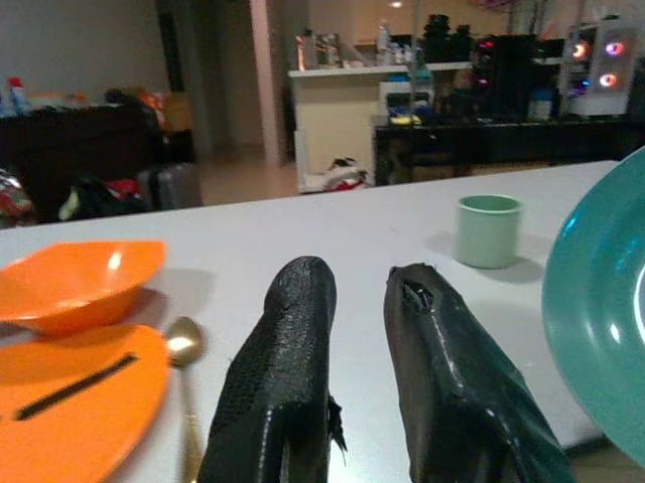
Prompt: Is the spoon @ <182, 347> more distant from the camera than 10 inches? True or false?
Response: true

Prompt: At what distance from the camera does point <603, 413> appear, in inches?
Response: Around 9.4 inches.

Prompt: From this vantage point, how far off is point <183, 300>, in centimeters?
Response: Looks like 47.6 centimeters.

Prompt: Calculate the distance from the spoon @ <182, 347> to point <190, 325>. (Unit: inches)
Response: Just about 1.2 inches.

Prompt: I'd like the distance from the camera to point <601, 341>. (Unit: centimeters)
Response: About 26.7 centimeters from the camera.

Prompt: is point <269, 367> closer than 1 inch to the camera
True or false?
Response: false

